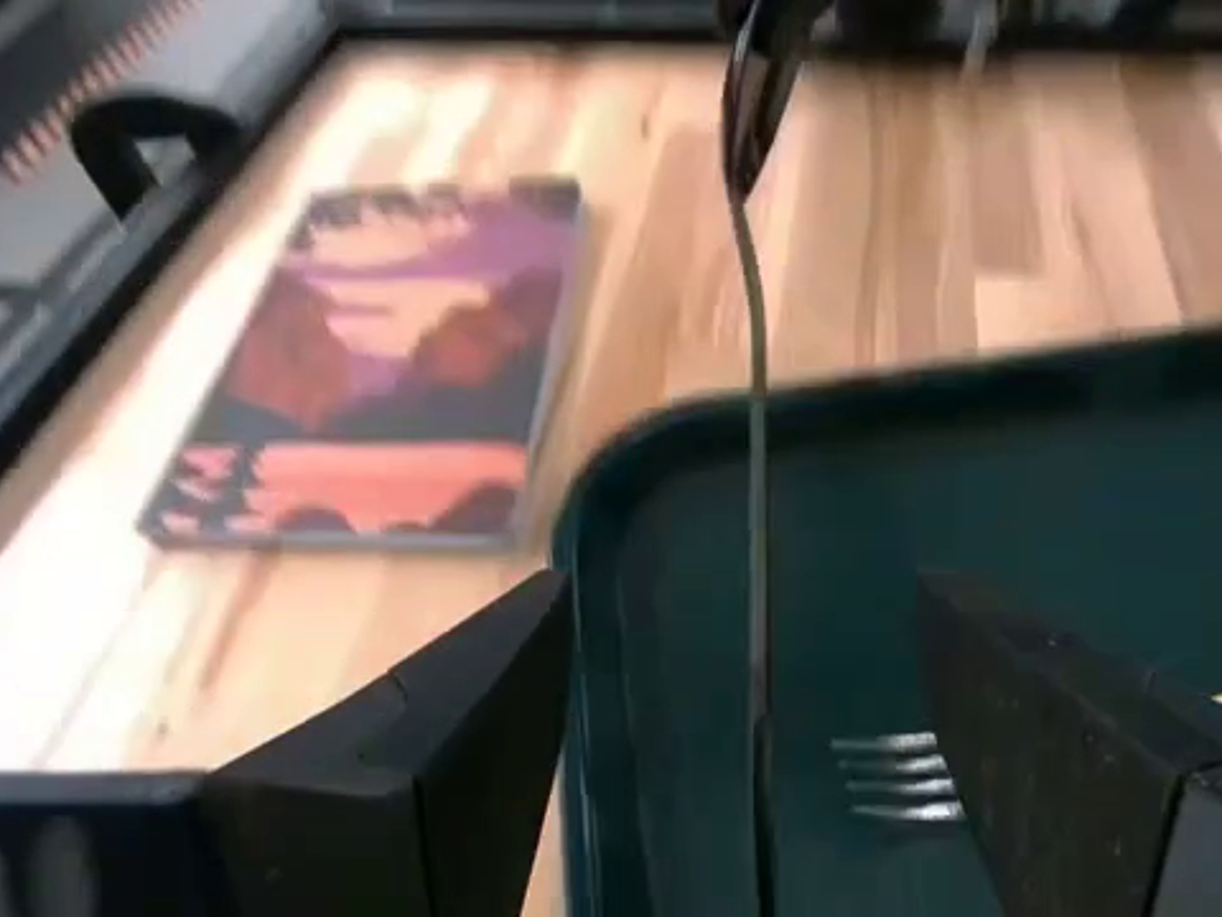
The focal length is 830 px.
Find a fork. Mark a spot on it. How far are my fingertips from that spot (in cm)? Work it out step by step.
Where the fingertips would meet: at (754, 609), depth ≈ 11.0 cm
Fork: at (894, 767), depth ≈ 25.6 cm
Forward = object depth - fingertip depth = 25.6 - 11.0 = 14.6 cm
Right of the fingertips ≈ 5.8 cm
Down from the fingertips ≈ 7.5 cm
Distance = √(forward² + right² + down²) = √(14.6² + 5.8² + 7.5²) = 17.4 cm
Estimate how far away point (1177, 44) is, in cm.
48.1
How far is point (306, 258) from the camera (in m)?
0.419
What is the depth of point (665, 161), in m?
0.456
